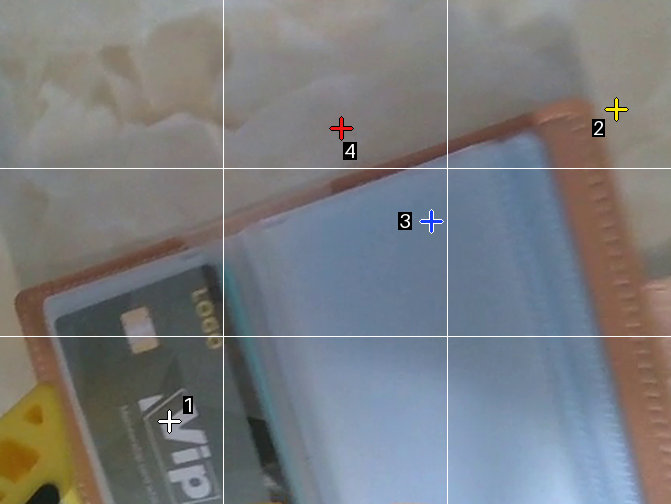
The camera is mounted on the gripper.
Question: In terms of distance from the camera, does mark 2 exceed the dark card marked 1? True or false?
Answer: False

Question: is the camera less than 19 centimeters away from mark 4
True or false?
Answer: True

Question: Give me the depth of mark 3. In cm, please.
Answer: 13.4 centimeters

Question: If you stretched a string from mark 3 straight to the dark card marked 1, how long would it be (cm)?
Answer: 8.5 centimeters

